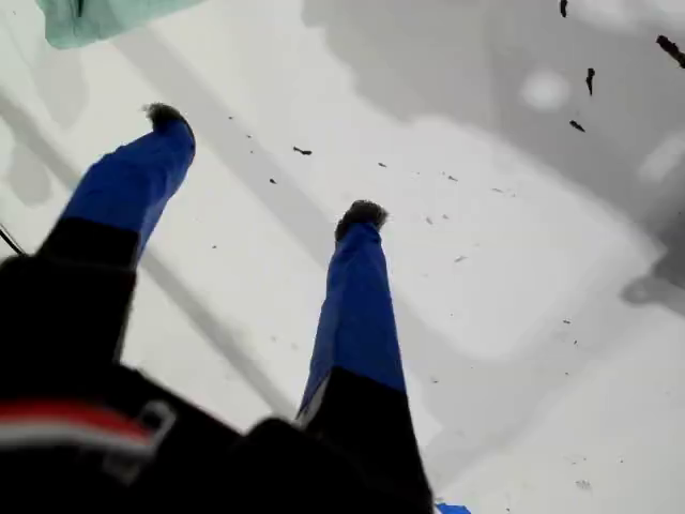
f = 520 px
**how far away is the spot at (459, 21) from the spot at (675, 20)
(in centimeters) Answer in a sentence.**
As the crow flies, the spot at (675, 20) to the spot at (459, 21) is 6.5 cm.

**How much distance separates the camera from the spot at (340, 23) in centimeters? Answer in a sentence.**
The spot at (340, 23) has a depth from the camera of 20.0 cm.

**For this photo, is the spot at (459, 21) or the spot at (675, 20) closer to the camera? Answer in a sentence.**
For the spot at (459, 21) versus the spot at (675, 20), closer to the camera is the spot at (675, 20).

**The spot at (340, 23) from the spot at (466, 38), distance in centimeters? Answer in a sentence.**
The estimated distance from the spot at (466, 38) to the spot at (340, 23) is 4.8 cm.

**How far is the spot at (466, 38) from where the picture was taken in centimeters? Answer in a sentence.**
The camera is separated from the spot at (466, 38) by 18.5 cm.

